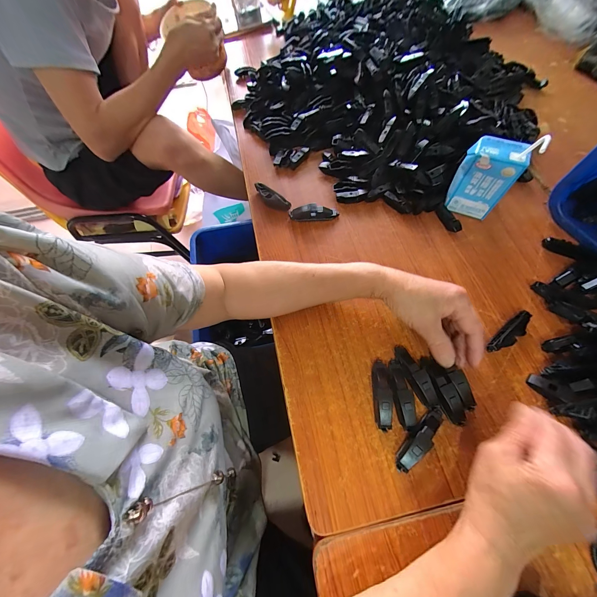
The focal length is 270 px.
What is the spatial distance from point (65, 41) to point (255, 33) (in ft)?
1.75

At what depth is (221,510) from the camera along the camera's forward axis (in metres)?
0.26

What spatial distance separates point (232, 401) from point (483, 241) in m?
0.46

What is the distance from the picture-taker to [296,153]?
0.50m

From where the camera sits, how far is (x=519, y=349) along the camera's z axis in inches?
13.91

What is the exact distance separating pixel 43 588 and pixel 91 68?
0.64 m

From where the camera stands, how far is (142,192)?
2.088 feet

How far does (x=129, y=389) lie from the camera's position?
0.704ft

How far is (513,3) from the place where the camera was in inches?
28.17

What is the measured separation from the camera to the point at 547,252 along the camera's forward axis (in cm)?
41.5

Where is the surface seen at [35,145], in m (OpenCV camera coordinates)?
(-0.569, -0.331, 0.582)

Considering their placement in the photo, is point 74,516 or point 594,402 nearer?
point 74,516

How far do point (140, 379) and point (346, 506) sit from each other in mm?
250

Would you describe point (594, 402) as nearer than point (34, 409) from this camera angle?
No

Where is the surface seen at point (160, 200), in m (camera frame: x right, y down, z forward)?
(-0.382, -0.271, 0.746)

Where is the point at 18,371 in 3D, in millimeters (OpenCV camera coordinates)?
(-153, 40, 147)

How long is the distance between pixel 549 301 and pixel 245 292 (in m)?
0.42

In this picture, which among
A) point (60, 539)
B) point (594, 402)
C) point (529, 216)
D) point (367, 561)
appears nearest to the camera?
point (60, 539)

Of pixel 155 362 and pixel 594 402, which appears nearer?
pixel 155 362

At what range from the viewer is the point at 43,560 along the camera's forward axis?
132 mm

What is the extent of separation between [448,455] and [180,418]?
293 millimetres

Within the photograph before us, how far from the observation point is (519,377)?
13.35 inches

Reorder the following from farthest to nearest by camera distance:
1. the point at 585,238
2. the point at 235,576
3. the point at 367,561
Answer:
1. the point at 585,238
2. the point at 235,576
3. the point at 367,561
